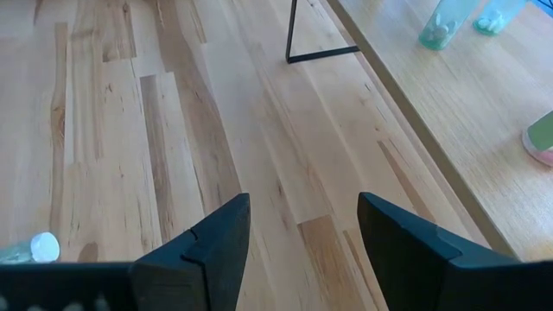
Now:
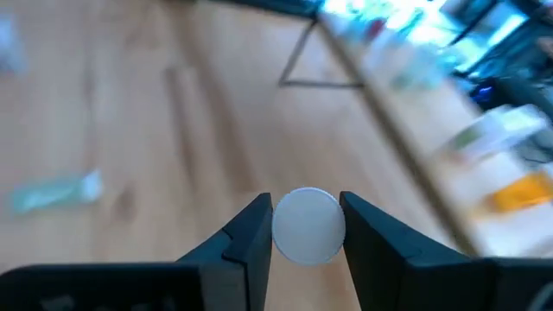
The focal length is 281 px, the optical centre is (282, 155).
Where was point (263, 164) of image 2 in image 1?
[257, 180]
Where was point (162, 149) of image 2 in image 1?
[133, 182]
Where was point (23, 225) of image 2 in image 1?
out of view
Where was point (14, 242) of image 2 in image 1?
out of view
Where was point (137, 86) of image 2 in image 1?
[109, 108]
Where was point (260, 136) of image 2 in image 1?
[255, 141]
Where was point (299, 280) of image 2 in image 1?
out of view
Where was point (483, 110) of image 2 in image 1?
out of view
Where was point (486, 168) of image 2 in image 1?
out of view
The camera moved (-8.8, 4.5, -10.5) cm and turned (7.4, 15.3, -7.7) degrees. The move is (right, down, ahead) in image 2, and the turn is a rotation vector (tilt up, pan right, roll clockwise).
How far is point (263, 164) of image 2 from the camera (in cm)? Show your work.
Same point in image 1: (257, 180)
Lens distortion: small
Without the rotation = (257, 180) rotated by (-7.4, -15.3, 7.7) degrees = (170, 211)
Parallax in x = 170 − 263 = -93 px
Pixels from centre = 170 − 282 = -112 px
Depth = (focal length × move right − pixels from centre × move ahead) / parallax = (281 × (-8.8) − (-112) × (-10.5)) / (-93) = (-2472.8 − 1176) / (-93) = -3648.8 / (-93) = 39.2 cm
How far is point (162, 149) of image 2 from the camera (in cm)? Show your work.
Same point in image 1: (133, 182)
Lens distortion: small
Without the rotation = (133, 182) rotated by (-7.4, -15.3, 7.7) degrees = (8, 198)
Parallax in x = 8 − 162 = -154 px
Pixels from centre = 8 − 282 = -274 px
Depth = (focal length × move right − pixels from centre × move ahead) / parallax = (281 × (-8.8) − (-274) × (-10.5)) / (-154) = (-2472.8 − 2877) / (-154) = -5349.8 / (-154) = 34.7 cm
